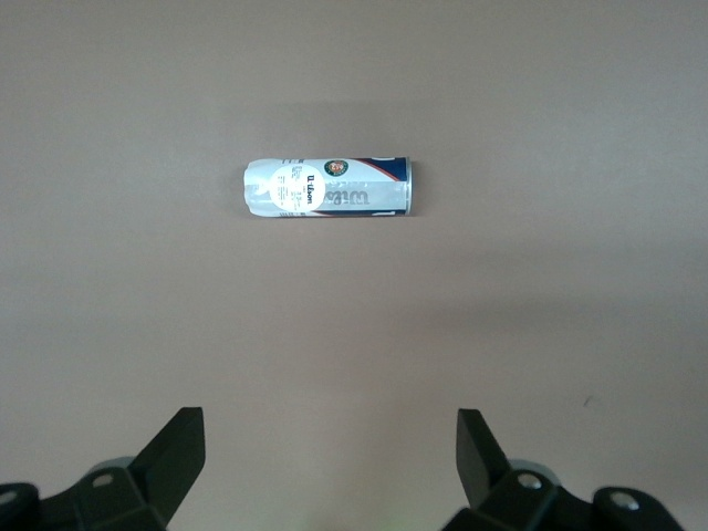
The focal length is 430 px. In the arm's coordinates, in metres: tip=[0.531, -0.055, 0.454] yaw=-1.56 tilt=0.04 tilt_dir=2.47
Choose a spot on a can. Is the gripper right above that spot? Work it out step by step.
Can: pixel (281, 187)
Where the gripper would land: (358, 275)
Offset right in the picture ≈ -0.091 m
Offset up in the picture ≈ 0.122 m
Picture right, in the arm's axes = (cos(yaw), sin(yaw)) = (cos(-1.56), sin(-1.56)) = (0.011, -1.000)
Picture up, in the arm's axes = (-sin(yaw), cos(yaw)) = (1.000, 0.011)
Move = offset right × picture right + offset up × picture up = -0.091 × (0.011, -1.000) + 0.122 × (1.000, 0.011) = (0.121, 0.092) m
Goal = tip + move = (0.531, -0.055) + (0.121, 0.092) = (0.652, 0.037) m
Length of the move = √(0.121² + 0.092²) = 0.152 m
Lined up (within 0.02 m)? 0.152 ≥ 0.02, so no
